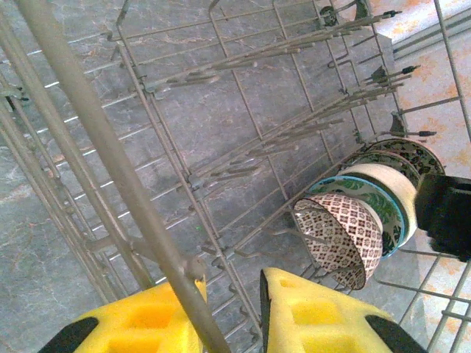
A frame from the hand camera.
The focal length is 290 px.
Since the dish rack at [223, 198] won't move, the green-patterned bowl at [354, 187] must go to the left in the image to meet it.
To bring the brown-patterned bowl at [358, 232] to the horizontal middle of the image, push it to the left.
